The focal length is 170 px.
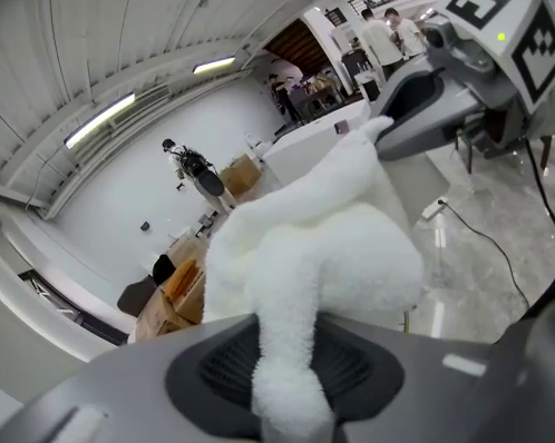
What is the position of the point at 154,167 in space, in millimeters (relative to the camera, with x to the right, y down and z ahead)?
(-2462, -1120, 2860)

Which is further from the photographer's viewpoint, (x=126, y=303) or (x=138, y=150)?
(x=138, y=150)

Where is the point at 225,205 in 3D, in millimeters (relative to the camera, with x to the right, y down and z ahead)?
(-1044, -334, 3297)

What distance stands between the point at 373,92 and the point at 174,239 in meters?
4.987

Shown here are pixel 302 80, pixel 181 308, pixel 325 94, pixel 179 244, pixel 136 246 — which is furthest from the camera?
pixel 302 80

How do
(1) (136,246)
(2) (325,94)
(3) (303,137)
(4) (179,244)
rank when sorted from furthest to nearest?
(2) (325,94)
(1) (136,246)
(3) (303,137)
(4) (179,244)

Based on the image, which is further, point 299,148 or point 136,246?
point 136,246

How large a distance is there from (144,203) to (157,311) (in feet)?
8.526

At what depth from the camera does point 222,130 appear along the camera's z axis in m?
3.881

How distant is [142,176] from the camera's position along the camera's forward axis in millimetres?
2704

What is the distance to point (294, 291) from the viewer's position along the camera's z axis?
3.15 inches

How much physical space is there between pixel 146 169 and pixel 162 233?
1.312 m

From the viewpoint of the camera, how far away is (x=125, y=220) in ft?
8.119

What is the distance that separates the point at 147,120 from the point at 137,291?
3038mm

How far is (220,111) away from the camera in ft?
12.581

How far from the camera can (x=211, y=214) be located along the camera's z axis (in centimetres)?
365.8

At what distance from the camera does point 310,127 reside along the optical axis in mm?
2033

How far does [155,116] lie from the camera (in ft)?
8.314

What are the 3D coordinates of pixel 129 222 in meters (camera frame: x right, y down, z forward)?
(-2.758, -0.027, 2.533)

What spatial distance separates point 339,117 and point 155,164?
3.367 metres

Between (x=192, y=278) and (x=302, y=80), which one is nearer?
(x=192, y=278)

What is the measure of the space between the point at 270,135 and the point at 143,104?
3.582 m

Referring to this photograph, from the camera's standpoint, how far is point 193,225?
3.373 meters
